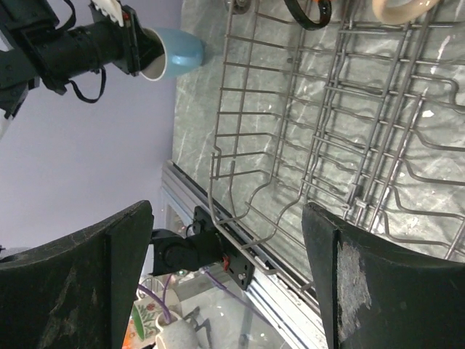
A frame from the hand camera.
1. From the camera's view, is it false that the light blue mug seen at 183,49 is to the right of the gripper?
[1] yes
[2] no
1
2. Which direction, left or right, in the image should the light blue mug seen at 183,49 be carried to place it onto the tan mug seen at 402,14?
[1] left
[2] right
2
